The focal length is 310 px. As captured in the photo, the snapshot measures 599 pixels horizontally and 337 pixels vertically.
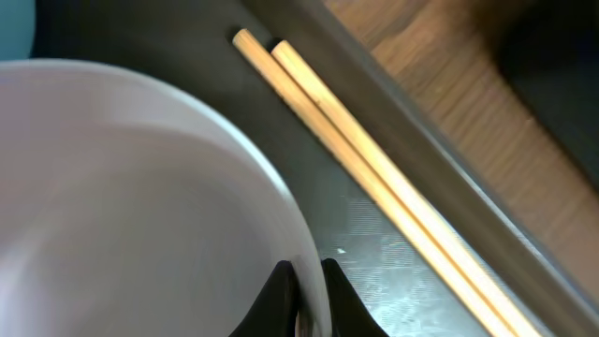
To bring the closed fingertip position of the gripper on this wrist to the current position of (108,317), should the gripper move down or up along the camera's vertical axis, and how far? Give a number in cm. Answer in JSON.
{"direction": "down", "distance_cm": 1.8}

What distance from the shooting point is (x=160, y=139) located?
0.100 meters

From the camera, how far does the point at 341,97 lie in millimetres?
106

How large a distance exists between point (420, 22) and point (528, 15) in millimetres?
42

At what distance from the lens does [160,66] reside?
10.2cm

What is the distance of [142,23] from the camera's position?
0.332 feet

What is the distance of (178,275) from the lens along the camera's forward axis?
10.7 cm

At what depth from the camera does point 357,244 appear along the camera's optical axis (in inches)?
4.35

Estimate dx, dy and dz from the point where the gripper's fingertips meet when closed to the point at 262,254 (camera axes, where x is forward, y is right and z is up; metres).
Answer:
(0.005, -0.012, 0.006)

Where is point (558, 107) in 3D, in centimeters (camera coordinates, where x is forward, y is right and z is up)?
(10.4, 8.9, 2.2)

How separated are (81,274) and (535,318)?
0.558 feet

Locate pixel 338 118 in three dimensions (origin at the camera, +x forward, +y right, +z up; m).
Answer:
(0.100, 0.012, 0.017)

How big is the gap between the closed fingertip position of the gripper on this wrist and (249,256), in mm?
19

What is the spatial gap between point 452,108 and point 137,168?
116 mm

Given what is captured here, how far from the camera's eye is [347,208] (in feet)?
0.361

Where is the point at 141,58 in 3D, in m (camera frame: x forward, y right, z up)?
(0.101, -0.054, 0.037)

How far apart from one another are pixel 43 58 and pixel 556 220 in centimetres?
19.6

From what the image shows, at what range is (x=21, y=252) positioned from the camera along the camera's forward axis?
10.3 cm

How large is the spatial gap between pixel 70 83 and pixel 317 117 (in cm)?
7.4

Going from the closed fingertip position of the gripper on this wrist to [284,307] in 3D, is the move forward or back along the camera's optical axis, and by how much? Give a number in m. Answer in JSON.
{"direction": "back", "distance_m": 0.028}

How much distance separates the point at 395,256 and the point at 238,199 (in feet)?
0.200

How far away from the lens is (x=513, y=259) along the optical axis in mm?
115
